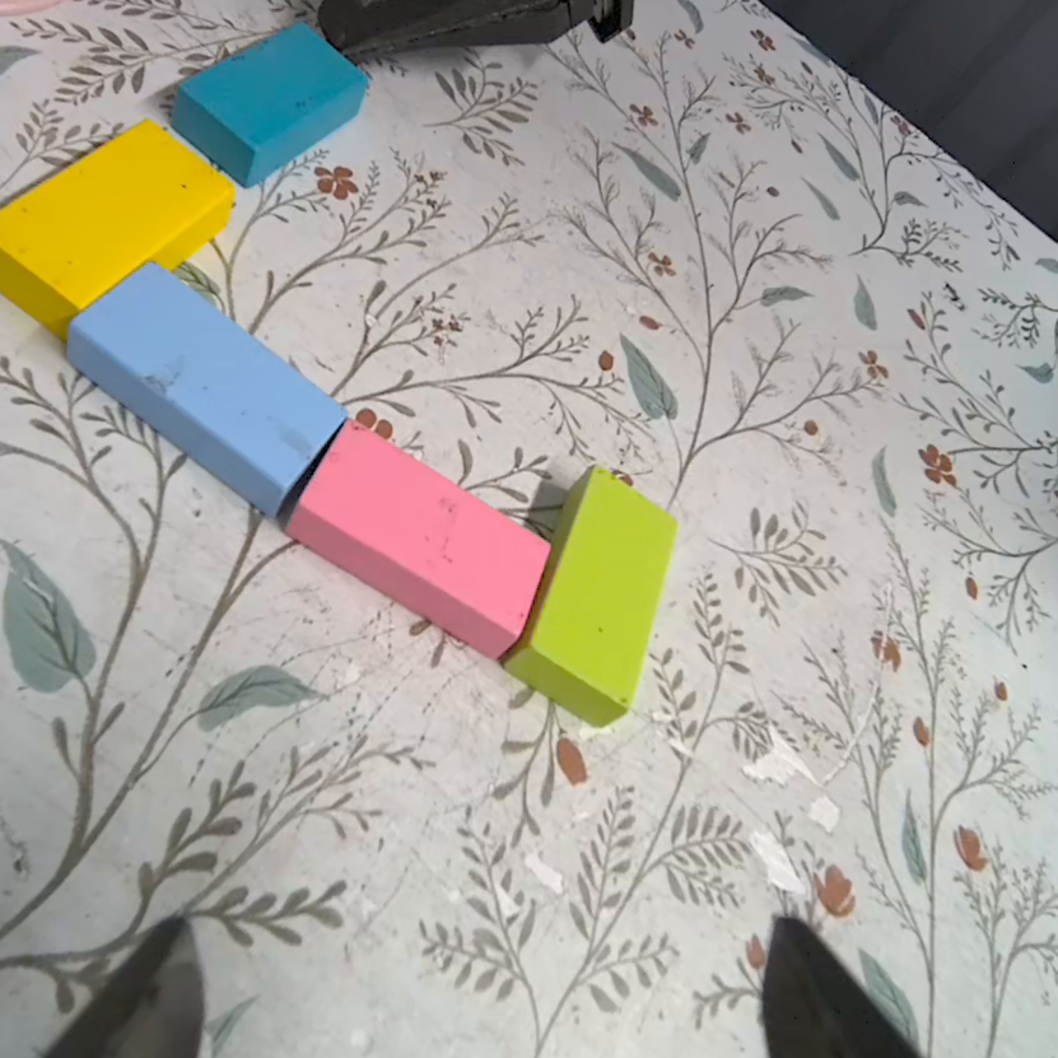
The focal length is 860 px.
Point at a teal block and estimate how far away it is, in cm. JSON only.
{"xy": [264, 105], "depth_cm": 25.5}
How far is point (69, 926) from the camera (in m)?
0.152
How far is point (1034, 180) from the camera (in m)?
0.554
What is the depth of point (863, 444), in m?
0.327
